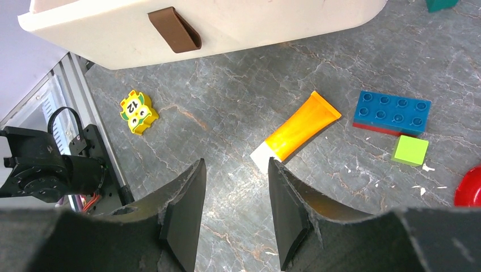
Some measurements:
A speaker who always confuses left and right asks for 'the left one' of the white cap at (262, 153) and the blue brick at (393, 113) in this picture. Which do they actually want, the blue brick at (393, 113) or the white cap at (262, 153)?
The blue brick
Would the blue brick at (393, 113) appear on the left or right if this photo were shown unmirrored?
Right
